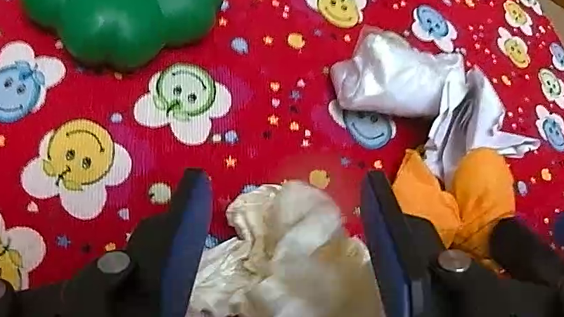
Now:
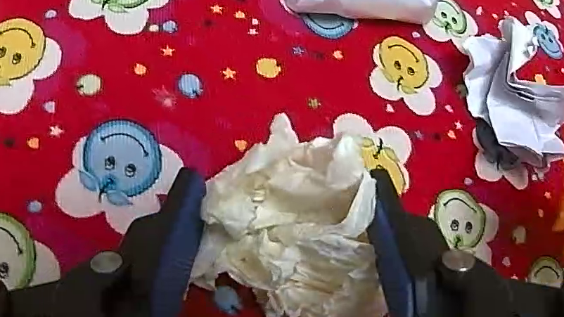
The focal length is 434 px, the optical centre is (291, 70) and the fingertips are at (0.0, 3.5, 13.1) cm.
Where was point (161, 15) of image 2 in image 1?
[223, 124]
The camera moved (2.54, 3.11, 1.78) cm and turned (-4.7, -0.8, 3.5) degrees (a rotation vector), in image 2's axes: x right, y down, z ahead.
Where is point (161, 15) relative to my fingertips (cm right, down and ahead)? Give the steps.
In image 1: (223, 124)
Lens distortion: small
Corrected for the turn = (223, 124) rotated by (4.7, 0.8, -3.5) degrees = (232, 92)
Parallax in y = 92 - 15 = 77 px
Pixels from centre = 92 - 70 = 22 px
Depth = (focal length * move down - pixels from centre * move ahead) / parallax = (434 * 3.11 - 22 * 1.78) / 77 = (1349.74 - 39.16) / 77 = 1310.58 / 77 = 17.0 cm
Right of the camera: about -5.3 cm
Down from the camera: about -2.2 cm
From the fingertips = (right, down, depth) - fingertips = (-5.3, -2.2, 17.0) - (0.0, 3.5, 13.1) = (-5.3, -5.7, 3.9) cm
Would the fingertips close on that exact spot? no
